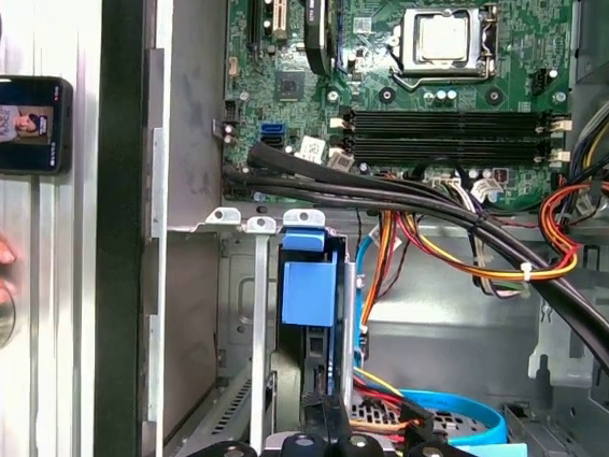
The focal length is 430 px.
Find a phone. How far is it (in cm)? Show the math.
Pixel: (11, 119)
Opposite edges: (11, 172), (13, 76)
Span in the image = sqrt((13 - 11)^2 + (172 - 76)^2) = 96 px
Real span: about 7.9 cm
Distance = focal length * real span / span in the image = 430 * 7.9 / 96 = 35.4 cm
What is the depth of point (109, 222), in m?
0.170
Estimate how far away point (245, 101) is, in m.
0.321
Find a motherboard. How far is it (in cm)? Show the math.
Pixel: (408, 79)
Opposite edges: (226, 80), (568, 95)
Span in the image = sqrt((568 - 226)^2 + (95 - 80)^2) = 342 px
Real span: about 24.6 cm
Distance = focal length * real span / span in the image = 430 * 24.6 / 342 = 30.9 cm
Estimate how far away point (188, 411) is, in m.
0.260
